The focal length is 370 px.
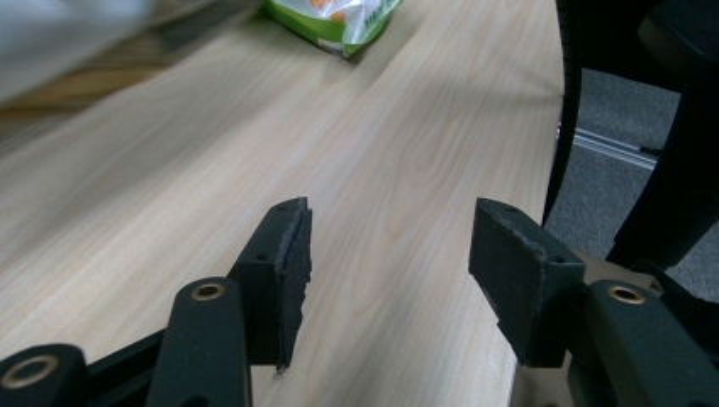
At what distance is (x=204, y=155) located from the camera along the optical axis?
211 millimetres

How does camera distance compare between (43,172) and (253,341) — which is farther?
(43,172)

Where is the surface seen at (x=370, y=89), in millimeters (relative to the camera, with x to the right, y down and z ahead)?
(8, -81, 260)

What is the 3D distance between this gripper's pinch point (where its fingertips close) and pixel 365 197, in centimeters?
8.7

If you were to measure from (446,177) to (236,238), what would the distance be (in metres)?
0.119

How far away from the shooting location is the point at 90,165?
0.661ft

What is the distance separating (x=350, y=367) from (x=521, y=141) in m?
0.174

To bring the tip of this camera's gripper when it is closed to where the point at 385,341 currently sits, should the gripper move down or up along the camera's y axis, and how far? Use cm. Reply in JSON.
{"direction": "down", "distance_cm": 5.0}

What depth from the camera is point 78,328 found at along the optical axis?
0.149 metres

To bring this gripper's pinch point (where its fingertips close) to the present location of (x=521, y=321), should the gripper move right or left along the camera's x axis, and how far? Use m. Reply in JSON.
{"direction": "right", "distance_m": 0.025}

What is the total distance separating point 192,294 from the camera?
0.217 feet

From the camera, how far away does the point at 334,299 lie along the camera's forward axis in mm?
164

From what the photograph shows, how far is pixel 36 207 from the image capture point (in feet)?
0.598

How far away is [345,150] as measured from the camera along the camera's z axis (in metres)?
0.221

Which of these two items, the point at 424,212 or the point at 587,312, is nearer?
the point at 587,312

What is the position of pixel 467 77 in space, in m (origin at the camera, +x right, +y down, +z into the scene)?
(0.081, -0.095, 0.276)

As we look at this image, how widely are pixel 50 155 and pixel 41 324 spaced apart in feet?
0.341

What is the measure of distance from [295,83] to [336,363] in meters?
0.188

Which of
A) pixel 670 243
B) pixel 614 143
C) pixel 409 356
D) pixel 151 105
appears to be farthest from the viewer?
pixel 614 143

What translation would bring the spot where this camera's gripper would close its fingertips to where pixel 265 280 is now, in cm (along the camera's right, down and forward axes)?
(-2.8, 0.8, -4.2)

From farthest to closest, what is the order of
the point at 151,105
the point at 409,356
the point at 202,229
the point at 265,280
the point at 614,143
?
1. the point at 614,143
2. the point at 151,105
3. the point at 202,229
4. the point at 409,356
5. the point at 265,280

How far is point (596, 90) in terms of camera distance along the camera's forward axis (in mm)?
1383

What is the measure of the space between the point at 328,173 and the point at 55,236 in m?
0.136

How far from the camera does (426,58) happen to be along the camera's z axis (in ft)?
0.944

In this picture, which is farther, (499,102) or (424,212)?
(499,102)

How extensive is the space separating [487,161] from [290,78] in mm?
146

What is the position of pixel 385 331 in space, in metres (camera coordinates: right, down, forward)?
(0.011, 0.054, 0.156)
